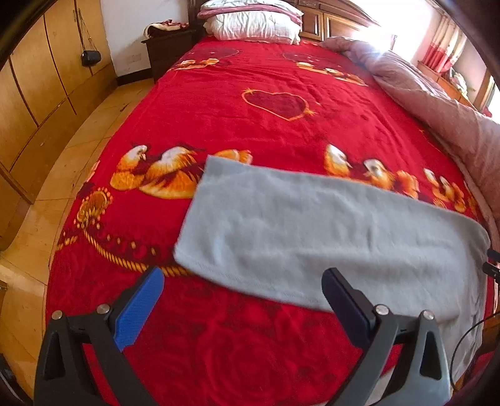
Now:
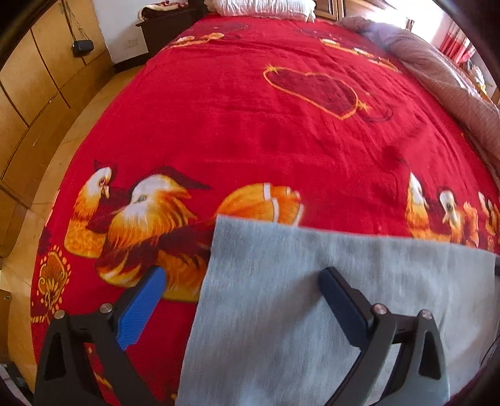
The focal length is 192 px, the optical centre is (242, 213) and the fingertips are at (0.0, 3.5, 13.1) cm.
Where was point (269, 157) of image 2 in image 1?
[237, 139]
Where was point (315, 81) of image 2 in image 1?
[277, 98]
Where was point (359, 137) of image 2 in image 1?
[298, 129]
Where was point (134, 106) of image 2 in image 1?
[155, 113]
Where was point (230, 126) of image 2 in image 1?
[217, 125]
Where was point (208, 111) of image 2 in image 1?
[204, 118]
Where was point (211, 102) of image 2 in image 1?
[206, 113]
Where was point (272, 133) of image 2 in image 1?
[241, 128]
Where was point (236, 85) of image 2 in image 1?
[223, 102]
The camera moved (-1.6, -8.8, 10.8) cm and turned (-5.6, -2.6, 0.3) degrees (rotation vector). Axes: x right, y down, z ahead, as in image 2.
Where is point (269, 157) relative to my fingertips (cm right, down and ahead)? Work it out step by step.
Same point in image 1: (237, 139)
Lens distortion: too large to triangulate
Estimated depth ~ 14.0 cm
Right of the camera = (x - centre x) * depth / focal length = (269 - 242) * 14.0 / 192 = 2.0 cm
Down from the camera = (y - centre y) * depth / focal length = (157 - 213) * 14.0 / 192 = -4.1 cm
From the fingertips = (right, down, depth) - fingertips = (2.0, -4.1, 14.0) - (0.0, 3.5, 13.1) = (2.0, -7.6, 0.9) cm
Between the fingers? no
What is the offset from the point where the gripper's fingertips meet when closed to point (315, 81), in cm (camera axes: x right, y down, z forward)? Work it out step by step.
Same point in image 1: (277, 98)
Lens distortion: too large to triangulate
Estimated depth ~ 21.4 cm
Right of the camera ~ 10.6 cm
Down from the camera ~ -19.0 cm
From the fingertips = (right, down, depth) - fingertips = (10.6, -19.0, 21.4) - (0.0, 3.5, 13.1) = (10.6, -22.5, 8.3) cm
Between the fingers? no
